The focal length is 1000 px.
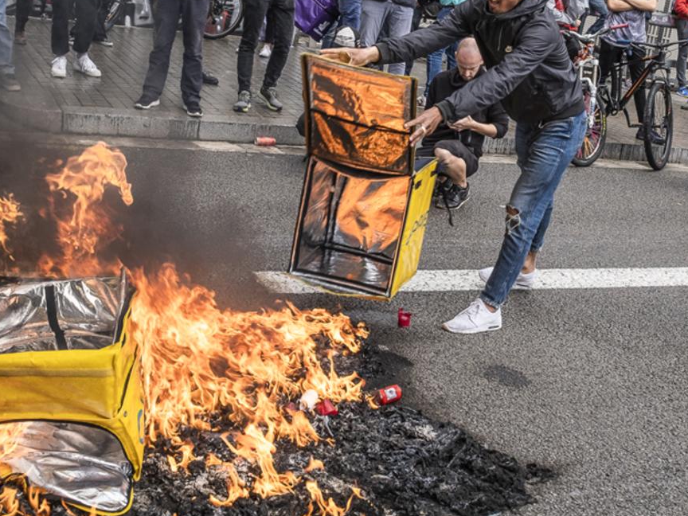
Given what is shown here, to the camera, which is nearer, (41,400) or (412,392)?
(41,400)

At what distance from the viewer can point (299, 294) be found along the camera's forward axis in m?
5.49

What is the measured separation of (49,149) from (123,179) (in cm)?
96

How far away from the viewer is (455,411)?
4.45 meters

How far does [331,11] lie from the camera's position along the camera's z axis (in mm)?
10313

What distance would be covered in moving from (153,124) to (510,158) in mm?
3558

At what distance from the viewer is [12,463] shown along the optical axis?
334 cm

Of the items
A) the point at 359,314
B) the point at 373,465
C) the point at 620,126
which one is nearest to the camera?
the point at 373,465

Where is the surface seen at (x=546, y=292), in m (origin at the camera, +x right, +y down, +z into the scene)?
(1.26, 0.21, 6.18)

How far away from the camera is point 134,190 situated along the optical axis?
6687mm

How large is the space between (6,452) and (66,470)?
206 mm

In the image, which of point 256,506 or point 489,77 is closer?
point 256,506

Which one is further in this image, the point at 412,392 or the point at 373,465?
the point at 412,392

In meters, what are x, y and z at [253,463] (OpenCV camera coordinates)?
(-0.32, 0.74, 3.70)

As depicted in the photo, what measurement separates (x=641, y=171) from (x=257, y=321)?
6472mm

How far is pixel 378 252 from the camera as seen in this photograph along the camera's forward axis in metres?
5.56

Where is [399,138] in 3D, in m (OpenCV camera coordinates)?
(0.27, -0.59, 4.83)

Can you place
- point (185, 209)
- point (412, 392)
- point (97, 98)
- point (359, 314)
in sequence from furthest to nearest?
1. point (97, 98)
2. point (185, 209)
3. point (359, 314)
4. point (412, 392)

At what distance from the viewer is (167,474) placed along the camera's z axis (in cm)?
356

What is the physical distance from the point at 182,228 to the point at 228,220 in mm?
459

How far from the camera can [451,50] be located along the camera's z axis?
9753mm

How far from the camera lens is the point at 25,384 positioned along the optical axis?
3173 millimetres

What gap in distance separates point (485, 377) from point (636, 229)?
3503 millimetres
